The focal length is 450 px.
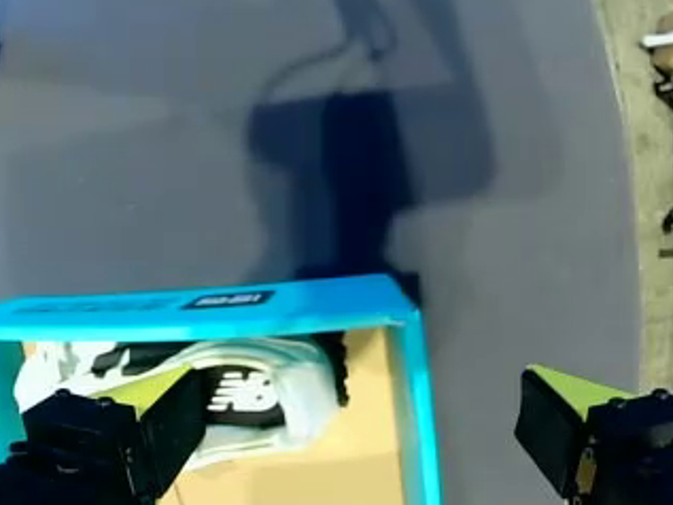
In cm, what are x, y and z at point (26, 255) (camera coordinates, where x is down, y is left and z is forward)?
(1.2, 30.2, 36.2)

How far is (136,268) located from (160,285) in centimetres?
2.6

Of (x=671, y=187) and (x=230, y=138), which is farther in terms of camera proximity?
(x=671, y=187)

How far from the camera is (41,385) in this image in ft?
0.973

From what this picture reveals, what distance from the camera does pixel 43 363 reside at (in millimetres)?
304

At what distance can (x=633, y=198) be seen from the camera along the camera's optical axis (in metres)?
0.346

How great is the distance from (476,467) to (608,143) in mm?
319

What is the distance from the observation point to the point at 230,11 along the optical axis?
1.125 ft

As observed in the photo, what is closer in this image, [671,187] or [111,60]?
[111,60]

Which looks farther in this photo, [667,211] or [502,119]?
[667,211]

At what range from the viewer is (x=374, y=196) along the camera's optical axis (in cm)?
35.0

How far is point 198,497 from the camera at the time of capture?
36.8 centimetres

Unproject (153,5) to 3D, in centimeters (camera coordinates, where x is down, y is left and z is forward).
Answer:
(-22.2, 17.3, 34.4)

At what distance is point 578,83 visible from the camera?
13.38 inches

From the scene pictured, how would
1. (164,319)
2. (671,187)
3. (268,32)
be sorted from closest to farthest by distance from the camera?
(164,319)
(268,32)
(671,187)

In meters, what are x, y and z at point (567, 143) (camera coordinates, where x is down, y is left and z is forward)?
(-0.091, -0.200, 0.344)

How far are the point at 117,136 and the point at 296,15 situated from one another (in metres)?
0.188

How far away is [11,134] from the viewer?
0.355 meters

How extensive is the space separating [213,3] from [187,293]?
25.1 centimetres

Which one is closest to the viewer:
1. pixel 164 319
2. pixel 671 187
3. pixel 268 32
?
pixel 164 319

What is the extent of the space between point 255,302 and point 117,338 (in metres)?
0.091

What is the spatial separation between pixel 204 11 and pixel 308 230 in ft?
0.707

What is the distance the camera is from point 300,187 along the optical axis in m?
0.351
